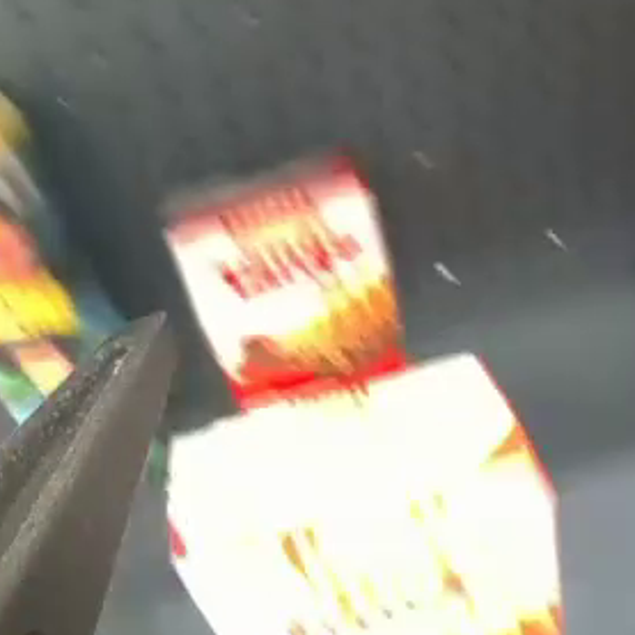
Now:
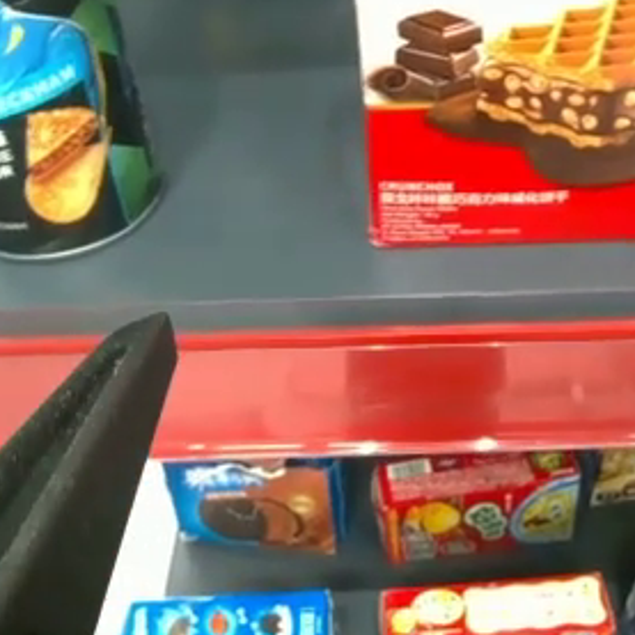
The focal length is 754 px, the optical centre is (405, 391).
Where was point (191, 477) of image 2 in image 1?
out of view
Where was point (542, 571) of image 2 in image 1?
out of view
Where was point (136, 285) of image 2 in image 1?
out of view
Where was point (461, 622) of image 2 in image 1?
out of view
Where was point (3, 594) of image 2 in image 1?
on the gripper
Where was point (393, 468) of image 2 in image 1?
out of view
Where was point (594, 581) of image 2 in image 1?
out of view
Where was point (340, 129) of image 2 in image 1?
out of view
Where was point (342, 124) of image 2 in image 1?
out of view
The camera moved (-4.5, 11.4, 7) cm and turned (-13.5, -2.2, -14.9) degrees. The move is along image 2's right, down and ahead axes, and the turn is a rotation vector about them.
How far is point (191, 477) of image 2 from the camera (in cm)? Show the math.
Match in image 1: out of view, so can't triangulate
Estimated depth ≈ 53.8 cm
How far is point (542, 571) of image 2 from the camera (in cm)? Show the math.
Match in image 1: out of view, so can't triangulate
Estimated depth ≈ 55.8 cm
